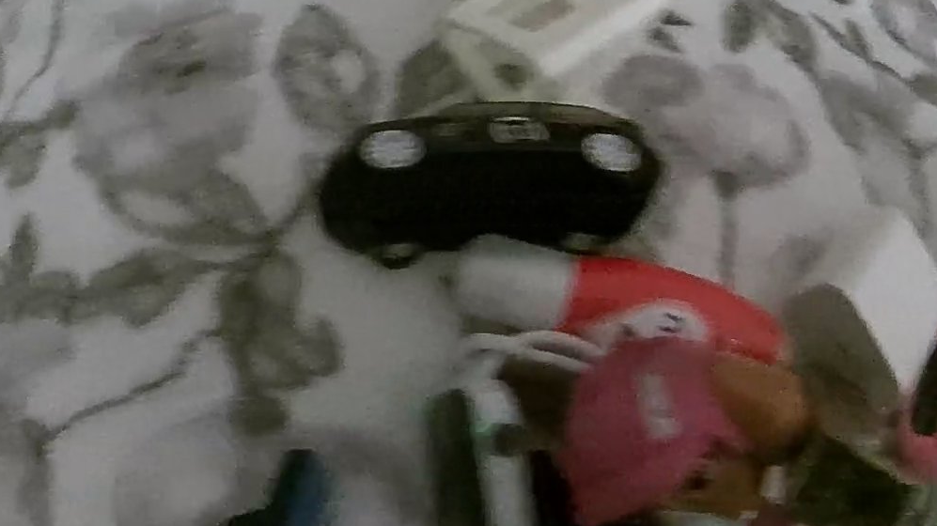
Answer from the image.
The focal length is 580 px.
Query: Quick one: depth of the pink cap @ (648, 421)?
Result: 0.080 m
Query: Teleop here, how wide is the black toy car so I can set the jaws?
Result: 0.027 m
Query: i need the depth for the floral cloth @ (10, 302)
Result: 0.128 m
